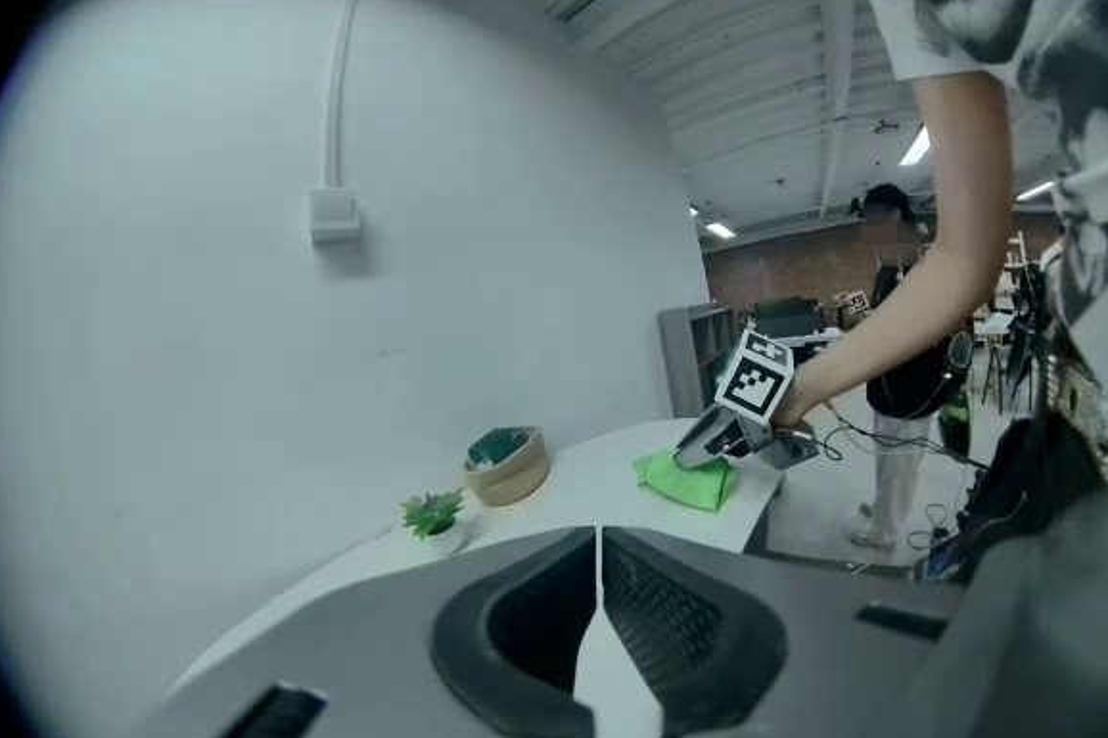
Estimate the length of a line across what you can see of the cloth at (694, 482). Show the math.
Real span ≈ 14.6 cm
Edges: (637, 474), (734, 488)
Span in pixels = √((734 − 637)² + (488 − 474)²) = 98 px
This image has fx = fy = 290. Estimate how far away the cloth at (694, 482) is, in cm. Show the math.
Depth = focal length × real span ÷ span in pixels = 290 × 14.6 ÷ 98 = 43.2 cm
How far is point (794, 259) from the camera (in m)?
4.375
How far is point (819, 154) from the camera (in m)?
2.268
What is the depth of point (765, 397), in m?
0.292
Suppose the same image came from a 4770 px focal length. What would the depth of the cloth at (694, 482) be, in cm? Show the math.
Depth = focal length × real span ÷ span in pixels = 4770 × 14.6 ÷ 98 = 710.6 cm
